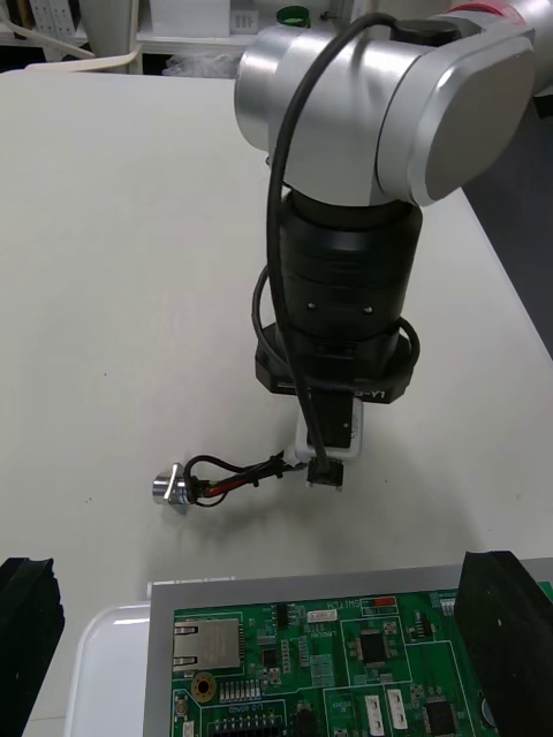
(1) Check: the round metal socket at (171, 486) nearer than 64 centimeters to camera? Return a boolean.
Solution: True
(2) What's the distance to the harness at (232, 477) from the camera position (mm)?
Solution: 368 millimeters.
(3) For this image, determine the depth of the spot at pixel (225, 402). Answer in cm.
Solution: 43.2 centimeters.
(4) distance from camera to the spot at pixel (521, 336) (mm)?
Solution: 503 millimeters.
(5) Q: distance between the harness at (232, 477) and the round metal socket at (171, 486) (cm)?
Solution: 5.3 centimeters.
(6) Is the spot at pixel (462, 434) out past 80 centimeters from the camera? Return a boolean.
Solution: False
